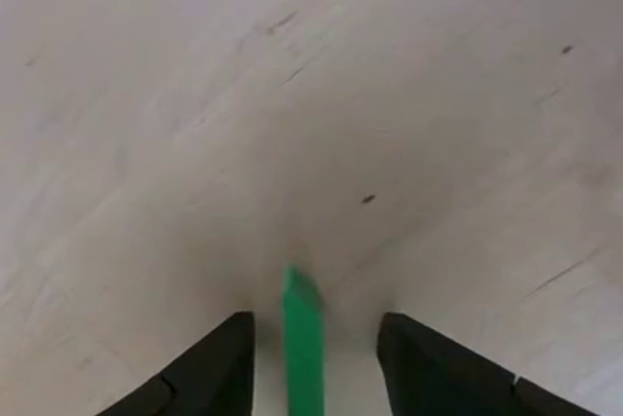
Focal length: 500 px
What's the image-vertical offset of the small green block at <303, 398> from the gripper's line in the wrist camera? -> 0.5 in down.
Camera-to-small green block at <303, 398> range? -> 4.2 in.
